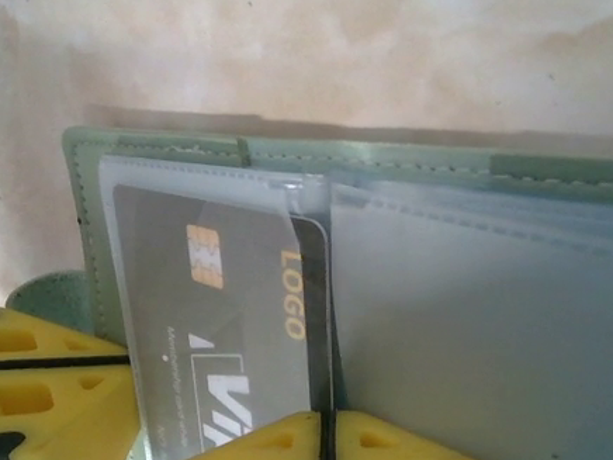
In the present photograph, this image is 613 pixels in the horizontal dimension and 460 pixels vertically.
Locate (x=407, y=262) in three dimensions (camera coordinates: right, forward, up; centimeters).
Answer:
(1.4, 7.8, -0.5)

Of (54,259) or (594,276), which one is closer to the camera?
(594,276)

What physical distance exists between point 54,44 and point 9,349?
74 millimetres

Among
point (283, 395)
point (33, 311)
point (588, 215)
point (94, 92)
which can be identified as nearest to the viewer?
point (588, 215)

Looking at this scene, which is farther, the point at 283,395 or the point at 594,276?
the point at 283,395

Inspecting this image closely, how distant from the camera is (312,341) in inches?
3.63

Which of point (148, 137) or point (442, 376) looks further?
point (148, 137)

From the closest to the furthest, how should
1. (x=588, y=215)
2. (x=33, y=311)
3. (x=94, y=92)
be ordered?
(x=588, y=215) < (x=94, y=92) < (x=33, y=311)

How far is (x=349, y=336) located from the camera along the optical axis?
0.287ft

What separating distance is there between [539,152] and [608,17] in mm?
17

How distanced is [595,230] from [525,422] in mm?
28

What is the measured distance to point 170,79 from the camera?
112 mm

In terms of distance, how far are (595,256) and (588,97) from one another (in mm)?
19

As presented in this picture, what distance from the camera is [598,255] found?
0.06m

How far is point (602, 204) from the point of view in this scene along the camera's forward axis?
6.2cm

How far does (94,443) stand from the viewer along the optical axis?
0.381 feet

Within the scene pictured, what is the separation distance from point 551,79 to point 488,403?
4.3 centimetres

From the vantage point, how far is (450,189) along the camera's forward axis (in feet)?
0.24

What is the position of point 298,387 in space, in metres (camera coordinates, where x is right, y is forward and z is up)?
(-0.001, 0.097, -0.027)

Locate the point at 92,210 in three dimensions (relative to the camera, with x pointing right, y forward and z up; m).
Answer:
(-0.051, 0.135, 0.005)

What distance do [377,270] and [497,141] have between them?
0.98 inches

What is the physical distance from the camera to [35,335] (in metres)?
0.13

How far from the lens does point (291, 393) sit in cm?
9.8
